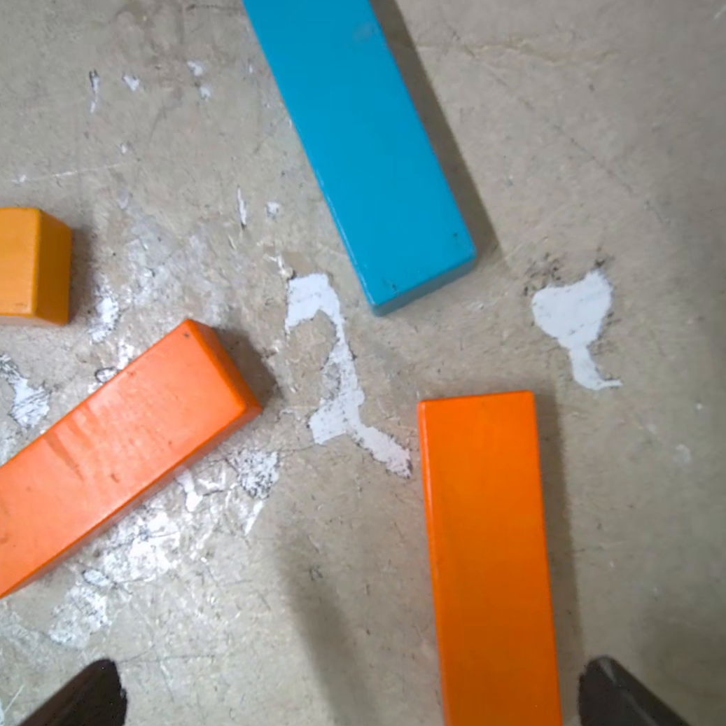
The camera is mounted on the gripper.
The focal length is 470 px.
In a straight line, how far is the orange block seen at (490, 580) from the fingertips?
0.04 m

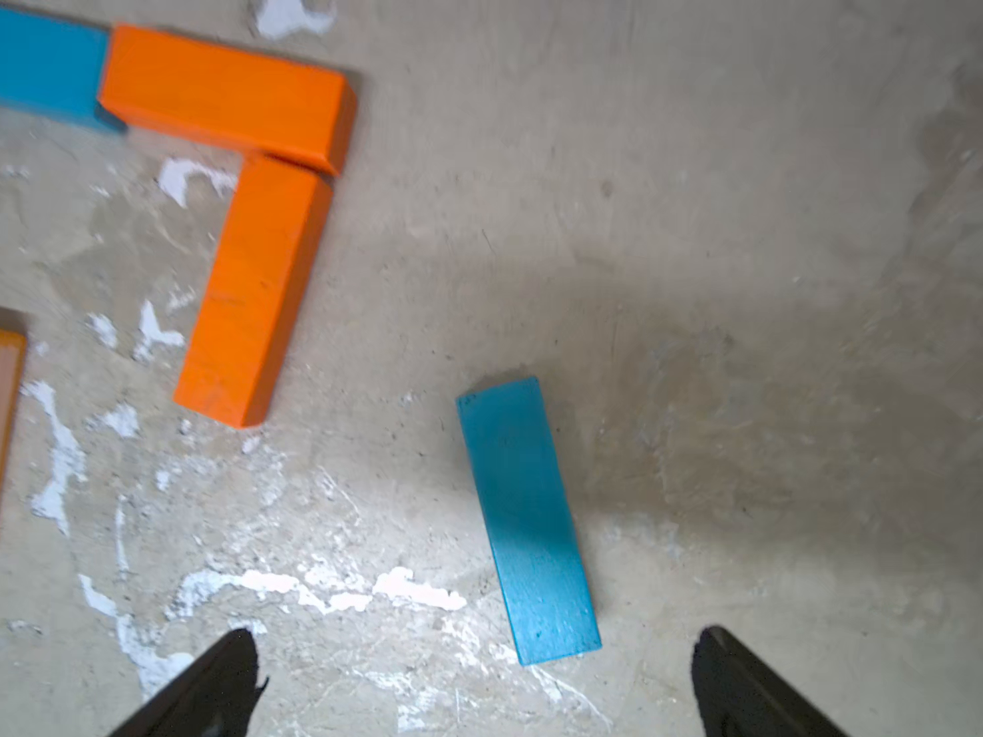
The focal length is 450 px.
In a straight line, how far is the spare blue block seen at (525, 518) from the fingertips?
0.06 m

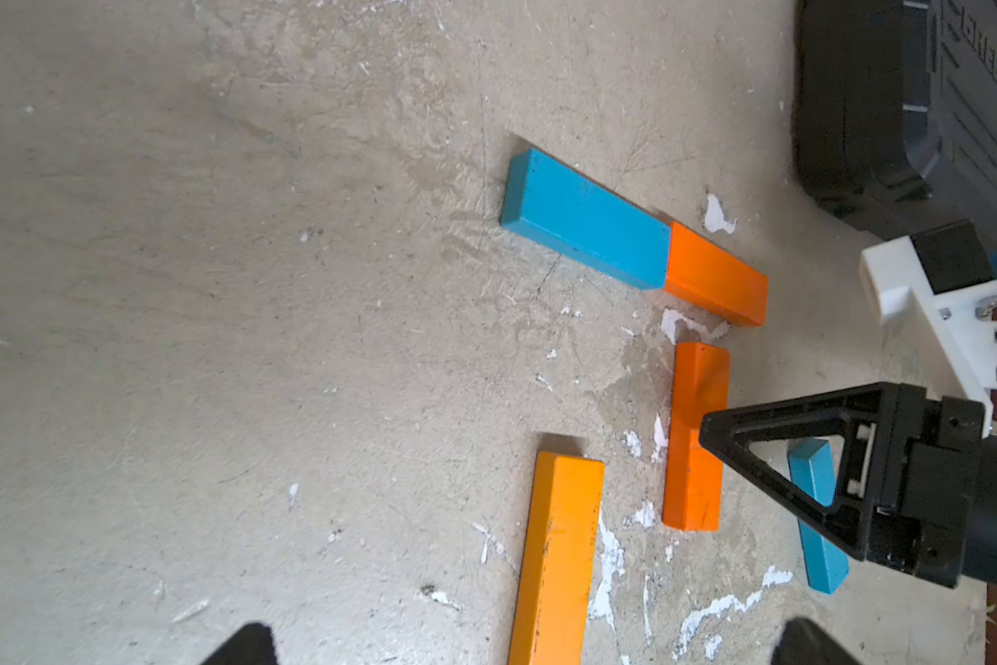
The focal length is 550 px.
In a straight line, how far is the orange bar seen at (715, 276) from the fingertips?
0.24 m

